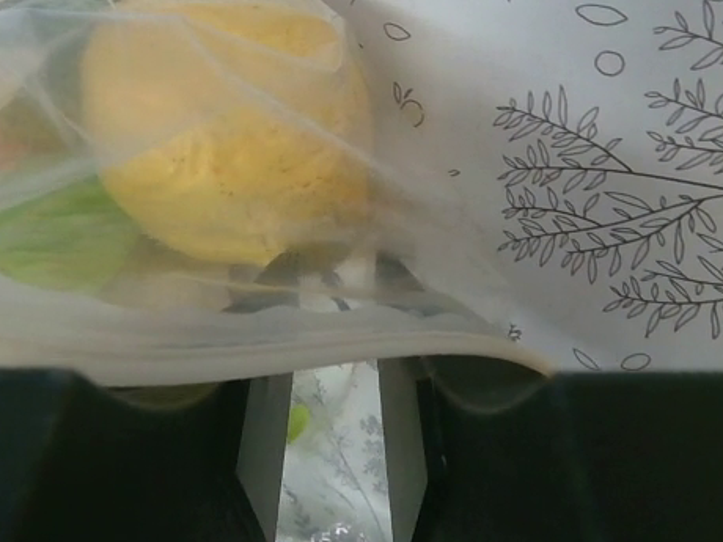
Q1. Need the left-right offset of the yellow fruit at (x=227, y=118) wrt the fingertips.
(A) left: 2.5 centimeters (B) right: 2.5 centimeters
A1. A

Q2. Depth of the yellow fruit at (x=227, y=118) from the viewer?
(A) 14.5 centimeters (B) 64.3 centimeters (C) 23.8 centimeters (D) 39.1 centimeters
A2. A

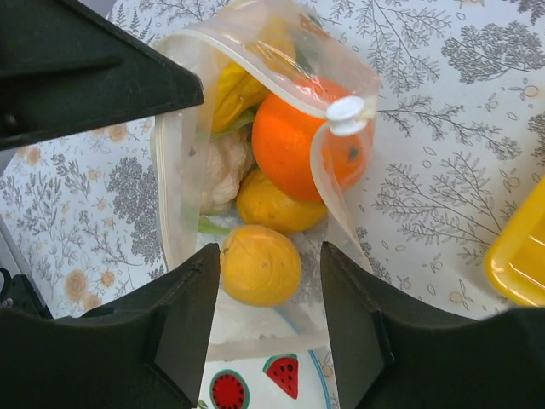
Q3. Need the left-right offset of the lemon-like fruit at (x=260, y=260) wrt the fingertips. Give it in centimeters.
A3. left: 0.7 centimeters

Q4. Depth of the yellow tray at (x=513, y=279) from the viewer?
(A) 8.9 centimeters (B) 19.3 centimeters
A4. B

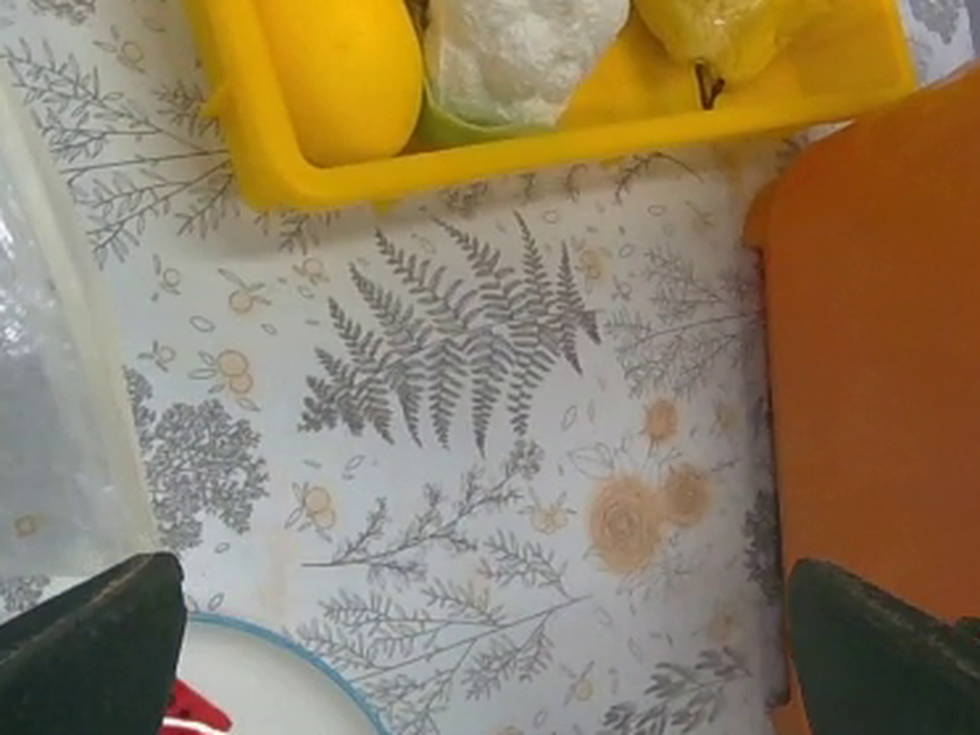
Q5. Need the left-right offset of the yellow fruit at (x=330, y=6) wrt the fingertips.
(A) left: 5.5 centimeters (B) right: 5.5 centimeters
A5. A

Q6. Depth of the yellow fruit at (x=330, y=6) from the viewer?
(A) 21.2 centimeters (B) 34.5 centimeters (C) 13.0 centimeters
A6. B

